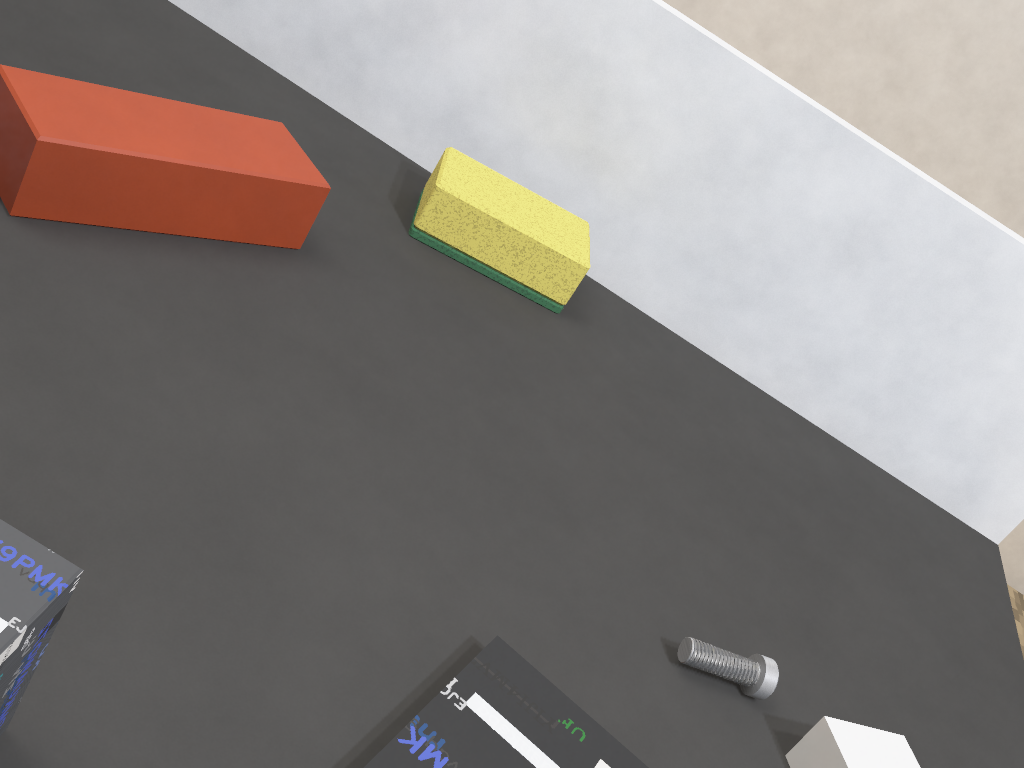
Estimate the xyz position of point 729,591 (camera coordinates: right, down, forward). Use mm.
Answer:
(106, 102, 585)

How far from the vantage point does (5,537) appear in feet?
0.97

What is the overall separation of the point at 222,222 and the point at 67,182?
3.26 inches

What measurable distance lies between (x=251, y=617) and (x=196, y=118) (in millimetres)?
285

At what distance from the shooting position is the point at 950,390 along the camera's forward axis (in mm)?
804

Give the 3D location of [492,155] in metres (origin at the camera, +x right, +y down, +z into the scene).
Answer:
(-0.013, -0.157, 0.820)

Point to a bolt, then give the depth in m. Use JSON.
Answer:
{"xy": [732, 667], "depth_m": 0.513}

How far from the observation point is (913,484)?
83.7 cm

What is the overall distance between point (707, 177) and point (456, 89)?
7.05 inches

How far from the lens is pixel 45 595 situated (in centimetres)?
28.9

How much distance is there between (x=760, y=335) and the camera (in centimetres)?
82.2

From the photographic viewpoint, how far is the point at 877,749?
49.4cm

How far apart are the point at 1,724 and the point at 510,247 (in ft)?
1.47

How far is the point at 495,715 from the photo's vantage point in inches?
16.41

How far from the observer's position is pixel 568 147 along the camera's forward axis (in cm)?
80.5

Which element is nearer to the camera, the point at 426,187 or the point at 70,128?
the point at 70,128

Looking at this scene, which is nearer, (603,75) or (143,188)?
(143,188)

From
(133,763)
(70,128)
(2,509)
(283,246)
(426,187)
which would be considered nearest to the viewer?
(133,763)
